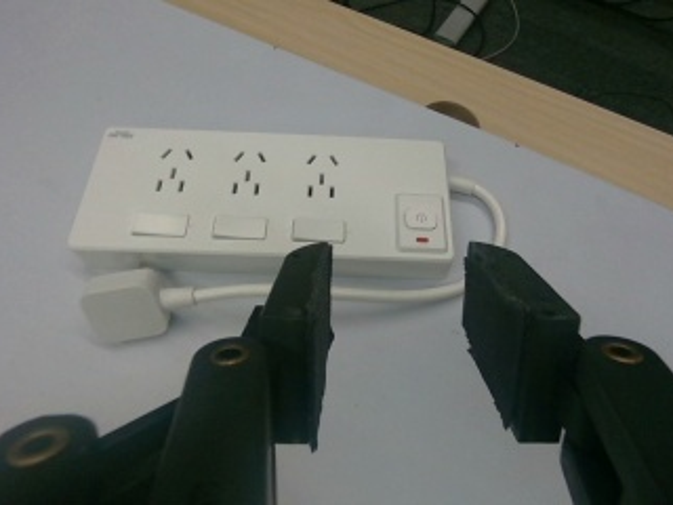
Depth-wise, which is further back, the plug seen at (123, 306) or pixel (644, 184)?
pixel (644, 184)
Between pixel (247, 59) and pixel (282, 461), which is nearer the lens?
pixel (282, 461)
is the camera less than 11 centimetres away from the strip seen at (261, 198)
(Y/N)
N
